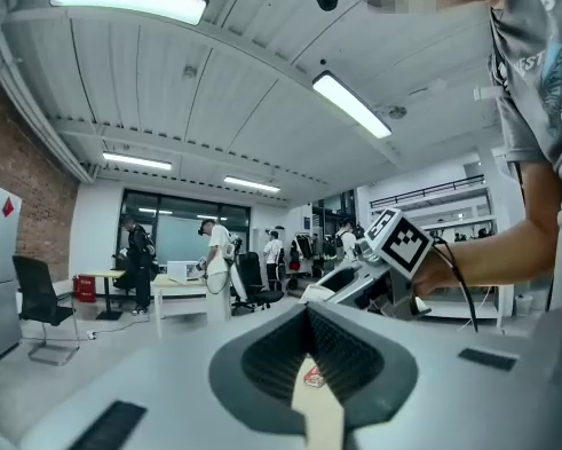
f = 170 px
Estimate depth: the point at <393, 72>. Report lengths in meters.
1.178 meters
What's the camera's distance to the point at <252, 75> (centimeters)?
134.8 centimeters
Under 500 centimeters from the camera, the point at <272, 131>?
yes
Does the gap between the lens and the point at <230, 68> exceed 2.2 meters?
no
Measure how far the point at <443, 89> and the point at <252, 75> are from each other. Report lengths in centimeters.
222.8 centimeters
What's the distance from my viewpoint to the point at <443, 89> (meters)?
1.185 meters
